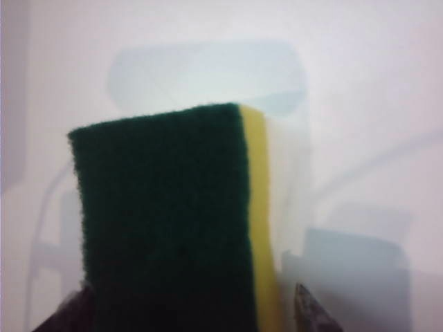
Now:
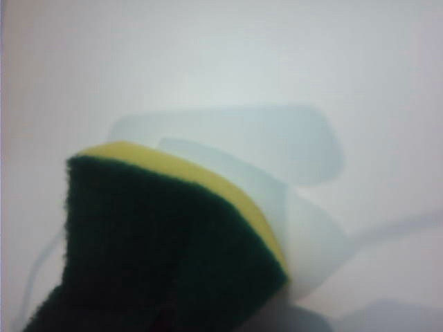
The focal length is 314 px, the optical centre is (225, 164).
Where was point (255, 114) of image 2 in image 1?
out of view
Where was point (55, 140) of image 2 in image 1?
out of view
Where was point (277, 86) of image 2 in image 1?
out of view
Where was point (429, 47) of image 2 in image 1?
out of view
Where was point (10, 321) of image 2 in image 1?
out of view
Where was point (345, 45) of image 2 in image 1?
out of view
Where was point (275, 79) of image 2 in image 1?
out of view
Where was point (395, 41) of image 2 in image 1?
out of view
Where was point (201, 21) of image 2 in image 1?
out of view
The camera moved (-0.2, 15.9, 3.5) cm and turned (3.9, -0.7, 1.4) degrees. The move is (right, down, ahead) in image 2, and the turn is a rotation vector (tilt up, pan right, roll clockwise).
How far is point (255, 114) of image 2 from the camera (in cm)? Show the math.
In image 1: out of view, so can't triangulate
Estimated depth ≈ 9.0 cm
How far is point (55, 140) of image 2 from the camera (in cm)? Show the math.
In image 1: out of view, so can't triangulate
Estimated depth ≈ 12.3 cm
